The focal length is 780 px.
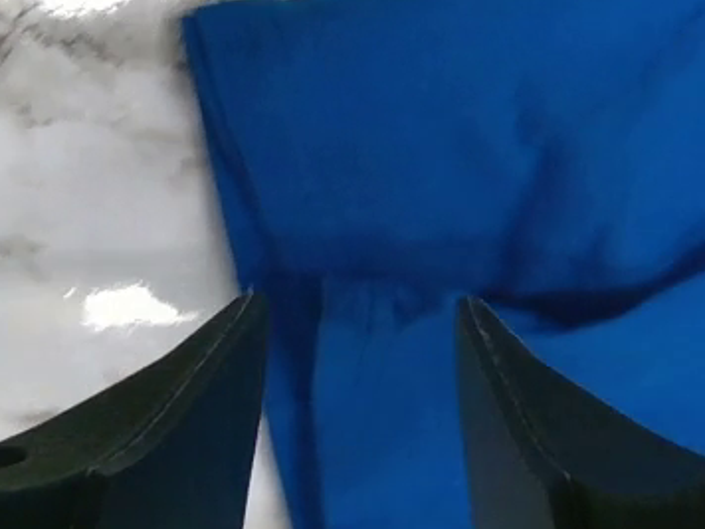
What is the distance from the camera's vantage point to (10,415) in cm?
22.2

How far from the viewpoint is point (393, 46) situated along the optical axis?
0.207 m

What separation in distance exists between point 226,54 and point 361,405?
10.8 cm

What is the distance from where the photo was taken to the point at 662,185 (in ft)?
0.756

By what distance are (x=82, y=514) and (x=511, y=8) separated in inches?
7.18

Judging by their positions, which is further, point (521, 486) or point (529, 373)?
point (529, 373)

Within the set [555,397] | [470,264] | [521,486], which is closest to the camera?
[521,486]

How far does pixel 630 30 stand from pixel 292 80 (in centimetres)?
9.8

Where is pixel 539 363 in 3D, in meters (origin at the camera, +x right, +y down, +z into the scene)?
(0.026, 0.014, 0.108)

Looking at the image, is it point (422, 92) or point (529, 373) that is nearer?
point (529, 373)

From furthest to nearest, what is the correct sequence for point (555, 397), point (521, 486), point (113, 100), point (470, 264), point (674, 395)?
point (674, 395) → point (470, 264) → point (113, 100) → point (555, 397) → point (521, 486)

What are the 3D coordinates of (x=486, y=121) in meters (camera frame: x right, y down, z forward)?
(0.038, -0.040, 0.216)

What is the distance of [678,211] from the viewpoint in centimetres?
23.5

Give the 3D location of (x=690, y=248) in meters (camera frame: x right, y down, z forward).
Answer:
(0.107, -0.005, 0.240)

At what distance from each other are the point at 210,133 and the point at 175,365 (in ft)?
0.355

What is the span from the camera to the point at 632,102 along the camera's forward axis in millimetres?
219

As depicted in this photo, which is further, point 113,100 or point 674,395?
point 674,395

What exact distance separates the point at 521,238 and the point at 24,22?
145mm

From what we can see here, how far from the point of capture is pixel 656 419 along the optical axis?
10.13 inches

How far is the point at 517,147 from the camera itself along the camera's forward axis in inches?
8.60

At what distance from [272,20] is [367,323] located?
0.289 ft

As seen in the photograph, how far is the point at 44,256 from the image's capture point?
0.691 ft

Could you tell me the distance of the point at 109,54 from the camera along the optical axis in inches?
7.82
